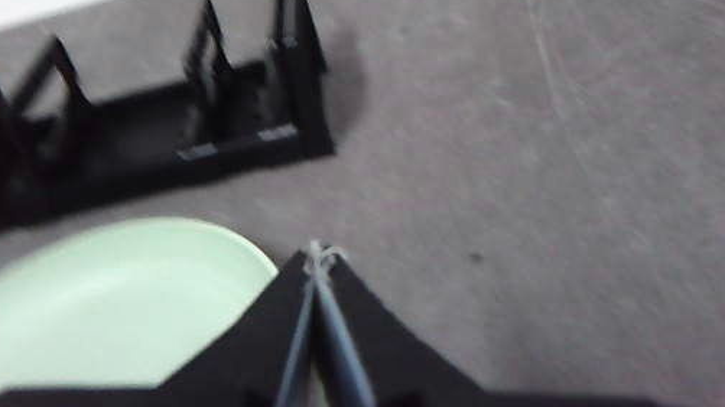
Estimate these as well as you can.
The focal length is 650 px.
Seen from the gripper's frame, the fingertips reach the green plate near column 81, row 322 by moving 12.2 cm left, 13.4 cm down and 17.1 cm forward.
Measured along the approach axis, the fingertips are short of the rack near column 96, row 134 by 34.2 cm.
The left-right offset of the rack near column 96, row 134 with respect to the end effector is 16.5 cm left.
